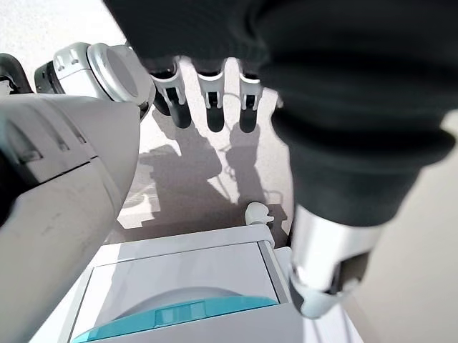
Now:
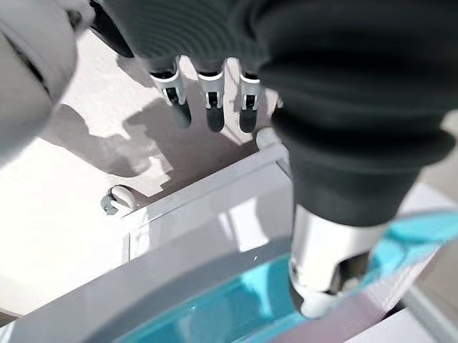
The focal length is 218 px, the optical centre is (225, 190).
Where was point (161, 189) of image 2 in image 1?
[140, 224]
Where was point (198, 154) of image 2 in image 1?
[190, 206]
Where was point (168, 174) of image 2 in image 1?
[154, 213]
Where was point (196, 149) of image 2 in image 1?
[189, 201]
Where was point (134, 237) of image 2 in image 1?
[96, 274]
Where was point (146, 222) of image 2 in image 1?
[114, 261]
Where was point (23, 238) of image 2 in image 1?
out of view
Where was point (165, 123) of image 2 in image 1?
[171, 172]
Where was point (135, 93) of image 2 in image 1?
[155, 140]
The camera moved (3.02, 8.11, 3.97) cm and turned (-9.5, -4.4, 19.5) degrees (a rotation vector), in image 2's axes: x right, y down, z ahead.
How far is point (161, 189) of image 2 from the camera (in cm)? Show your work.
In image 1: (140, 224)
Lens distortion: small
Without the rotation = (140, 224) rotated by (9.5, 4.4, -19.5) degrees = (169, 210)
Shift in y = 210 - 189 = 21 px
Pixels from centre = 210 - 190 = 20 px
Depth = (focal length * move down - pixels from centre * move ahead) / shift = (218 * 8.11 - 20 * 3.97) / 21 = (1767.98 - 79.4) / 21 = 1688.58 / 21 = 80.4 cm
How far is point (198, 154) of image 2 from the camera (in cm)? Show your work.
In image 1: (190, 206)
Lens distortion: small
Without the rotation = (190, 206) rotated by (9.5, 4.4, -19.5) degrees = (208, 178)
Shift in y = 178 - 154 = 24 px
Pixels from centre = 178 - 190 = -12 px
Depth = (focal length * move down - pixels from centre * move ahead) / shift = (218 * 8.11 - (-12) * 3.97) / 24 = (1767.98 - (-47.64)) / 24 = 1815.62 / 24 = 75.7 cm
